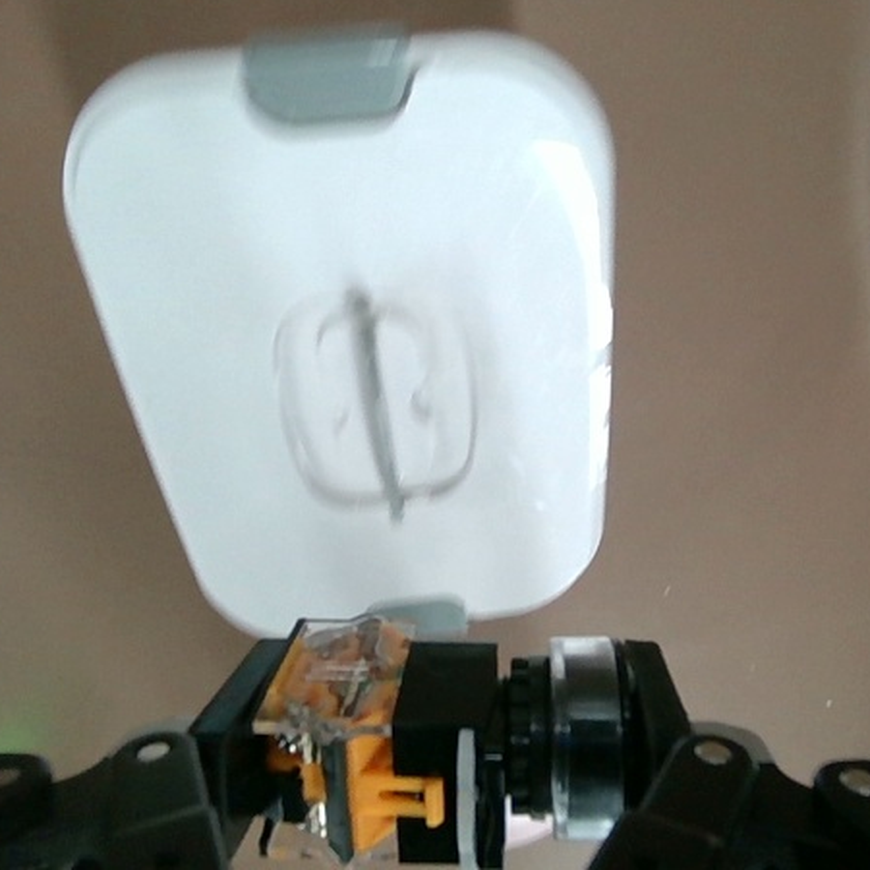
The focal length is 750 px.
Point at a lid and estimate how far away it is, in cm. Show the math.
Location: (345, 232)
Edge pixels: (110, 349), (609, 307)
Size in pixels = sqrt((609 - 110)^2 + (349 - 307)^2) = 501 px
Actual size ≈ 23.7 cm
Distance = focal length * actual size / size in pixels = 750 * 23.7 / 501 = 35.5 cm
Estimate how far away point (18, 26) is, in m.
0.40
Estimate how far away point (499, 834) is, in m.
0.12
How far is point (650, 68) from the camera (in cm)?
45.7
